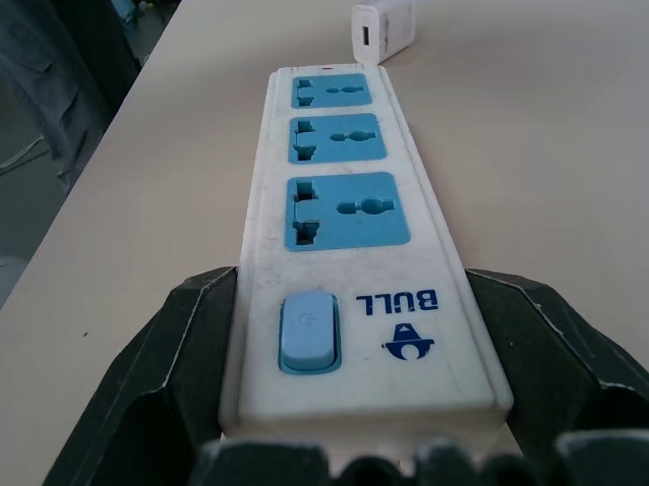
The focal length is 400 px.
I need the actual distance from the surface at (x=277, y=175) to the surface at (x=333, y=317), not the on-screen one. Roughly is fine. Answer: The estimated distance from the surface at (x=333, y=317) to the surface at (x=277, y=175) is 6 cm.
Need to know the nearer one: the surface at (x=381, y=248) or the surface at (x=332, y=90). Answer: Comparing the surface at (x=381, y=248) with the surface at (x=332, y=90), the nearer to the camera is the surface at (x=381, y=248).
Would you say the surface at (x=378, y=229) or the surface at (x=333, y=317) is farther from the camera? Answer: Measured from the camera, the farther of the surface at (x=378, y=229) and the surface at (x=333, y=317) is the surface at (x=378, y=229).
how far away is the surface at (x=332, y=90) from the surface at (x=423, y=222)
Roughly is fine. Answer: Taking depth into account, the surface at (x=423, y=222) and the surface at (x=332, y=90) are 9 cm apart.
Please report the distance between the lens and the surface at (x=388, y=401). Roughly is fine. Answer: The estimated depth of the surface at (x=388, y=401) from the camera is 7 cm.
